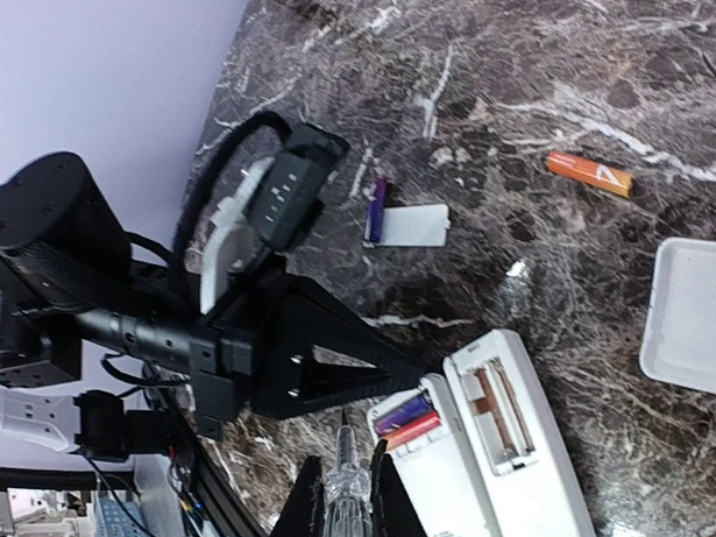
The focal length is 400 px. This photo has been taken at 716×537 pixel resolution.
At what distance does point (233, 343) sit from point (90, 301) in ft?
0.248

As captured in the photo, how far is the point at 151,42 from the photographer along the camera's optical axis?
1.760 ft

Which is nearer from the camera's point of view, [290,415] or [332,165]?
[332,165]

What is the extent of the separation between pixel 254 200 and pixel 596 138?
6.33 inches

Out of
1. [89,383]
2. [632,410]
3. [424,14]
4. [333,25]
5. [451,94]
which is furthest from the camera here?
[89,383]

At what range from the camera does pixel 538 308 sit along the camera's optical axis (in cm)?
17.3

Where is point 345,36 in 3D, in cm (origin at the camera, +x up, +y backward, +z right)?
(21.6, -32.9, -1.1)

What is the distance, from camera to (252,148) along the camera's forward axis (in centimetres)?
42.5

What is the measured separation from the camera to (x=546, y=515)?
12.9cm

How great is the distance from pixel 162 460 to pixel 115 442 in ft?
0.453

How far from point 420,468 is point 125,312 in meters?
0.168

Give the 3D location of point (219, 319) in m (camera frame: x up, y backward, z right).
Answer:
(-0.021, -0.159, -0.058)

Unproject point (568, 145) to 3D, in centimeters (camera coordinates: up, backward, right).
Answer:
(6.0, -17.1, 10.4)

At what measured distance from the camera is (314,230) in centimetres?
30.9

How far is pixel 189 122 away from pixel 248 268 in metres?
0.539

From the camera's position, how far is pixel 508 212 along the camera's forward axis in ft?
0.630

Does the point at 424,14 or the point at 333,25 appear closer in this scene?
the point at 424,14

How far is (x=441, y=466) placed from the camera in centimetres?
17.5

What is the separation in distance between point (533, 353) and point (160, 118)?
64.3 centimetres

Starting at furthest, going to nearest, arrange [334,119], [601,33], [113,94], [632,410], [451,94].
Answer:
[113,94] → [334,119] → [451,94] → [601,33] → [632,410]

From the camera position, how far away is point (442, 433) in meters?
0.181

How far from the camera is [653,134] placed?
0.139 m

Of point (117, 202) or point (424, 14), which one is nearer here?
point (424, 14)
